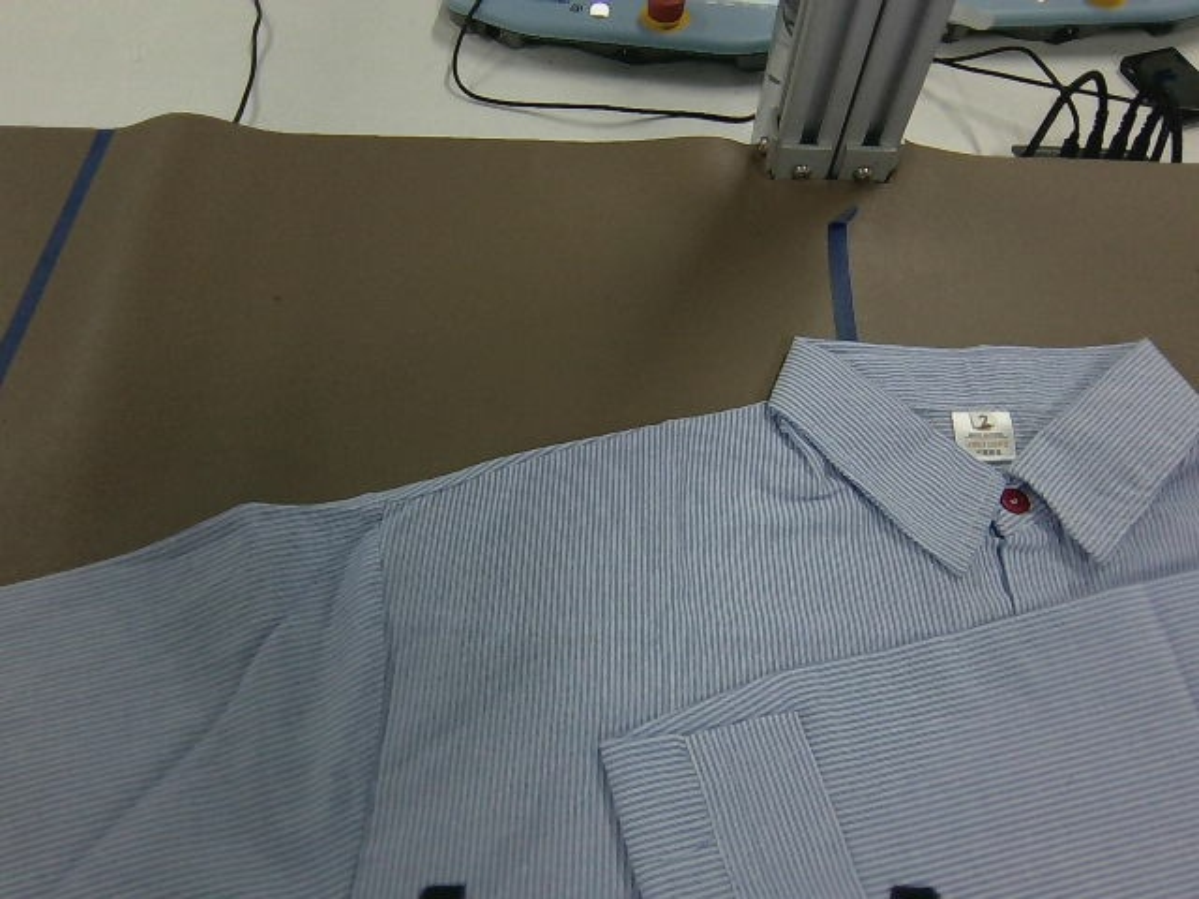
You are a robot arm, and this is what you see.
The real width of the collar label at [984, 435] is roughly 0.026 metres.
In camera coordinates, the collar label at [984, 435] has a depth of 0.386 metres.
